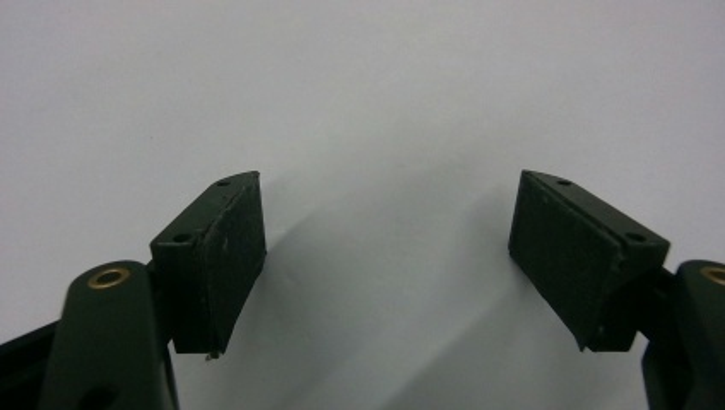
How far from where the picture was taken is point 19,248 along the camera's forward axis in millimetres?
120

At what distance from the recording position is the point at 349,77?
14.3 centimetres

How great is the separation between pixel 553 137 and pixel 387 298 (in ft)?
0.26

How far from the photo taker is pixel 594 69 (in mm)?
136

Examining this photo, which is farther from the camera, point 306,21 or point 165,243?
point 306,21

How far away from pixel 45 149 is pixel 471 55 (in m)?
0.16

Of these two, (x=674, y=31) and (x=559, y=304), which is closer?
(x=559, y=304)

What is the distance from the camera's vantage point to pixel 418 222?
0.12 m

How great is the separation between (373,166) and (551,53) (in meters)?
0.08

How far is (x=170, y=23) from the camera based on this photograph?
0.505 ft

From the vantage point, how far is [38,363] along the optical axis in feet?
0.20

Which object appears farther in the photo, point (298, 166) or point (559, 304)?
point (298, 166)

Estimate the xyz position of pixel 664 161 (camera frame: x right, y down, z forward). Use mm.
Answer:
(102, -14, 124)

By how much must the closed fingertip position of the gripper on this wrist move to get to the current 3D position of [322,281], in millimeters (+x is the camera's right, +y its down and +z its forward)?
(-22, 17, 0)

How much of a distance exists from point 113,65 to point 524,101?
0.527 feet

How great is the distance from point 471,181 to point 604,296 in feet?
0.20

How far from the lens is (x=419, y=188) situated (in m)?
0.12

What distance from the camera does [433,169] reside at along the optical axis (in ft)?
0.41

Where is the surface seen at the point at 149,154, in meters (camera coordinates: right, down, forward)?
(-0.075, -0.018, 0.131)

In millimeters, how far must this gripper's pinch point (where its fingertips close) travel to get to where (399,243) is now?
7

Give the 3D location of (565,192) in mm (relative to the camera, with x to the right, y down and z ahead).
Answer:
(47, -3, 84)

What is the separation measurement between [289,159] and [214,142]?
29 millimetres

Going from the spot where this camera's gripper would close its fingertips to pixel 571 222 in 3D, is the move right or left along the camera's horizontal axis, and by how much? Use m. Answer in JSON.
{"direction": "right", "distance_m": 0.034}

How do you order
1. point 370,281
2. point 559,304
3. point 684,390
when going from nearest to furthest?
point 684,390, point 559,304, point 370,281

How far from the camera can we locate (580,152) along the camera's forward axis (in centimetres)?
12.6

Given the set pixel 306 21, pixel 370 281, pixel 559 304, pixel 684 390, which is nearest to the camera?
pixel 684 390

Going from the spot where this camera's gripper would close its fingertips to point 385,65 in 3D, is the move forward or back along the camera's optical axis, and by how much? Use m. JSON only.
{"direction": "forward", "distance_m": 0.032}
